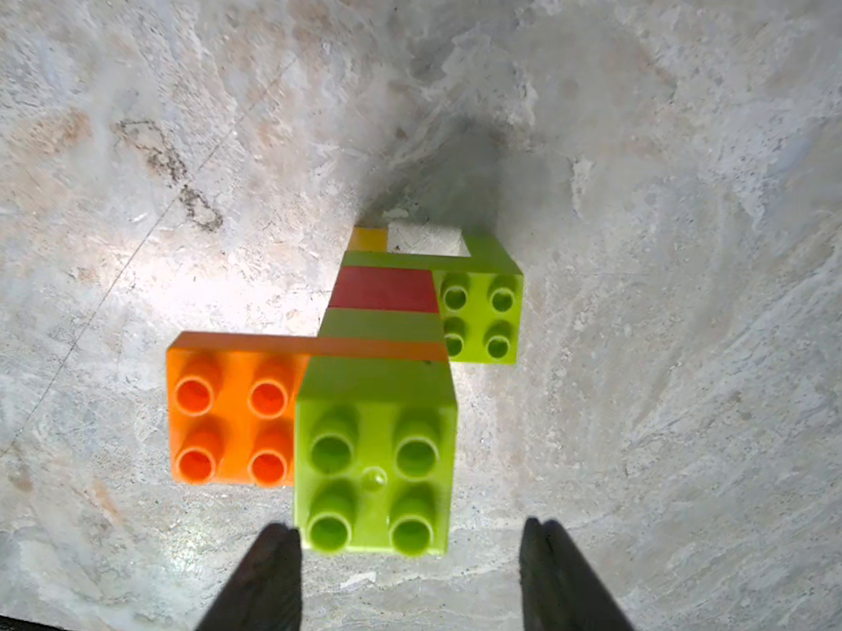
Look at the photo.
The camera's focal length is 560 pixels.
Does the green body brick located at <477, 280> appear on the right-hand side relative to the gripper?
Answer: yep
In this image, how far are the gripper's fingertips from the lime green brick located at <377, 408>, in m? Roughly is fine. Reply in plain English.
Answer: Straight-line range from the fingertips to the lime green brick located at <377, 408>: 0.03 meters.
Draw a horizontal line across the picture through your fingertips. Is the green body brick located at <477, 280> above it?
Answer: Yep.
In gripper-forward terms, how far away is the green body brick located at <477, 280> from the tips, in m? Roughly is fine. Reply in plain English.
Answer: For the fingertips to be even with the green body brick located at <477, 280>, the arm must advance 0.11 meters.
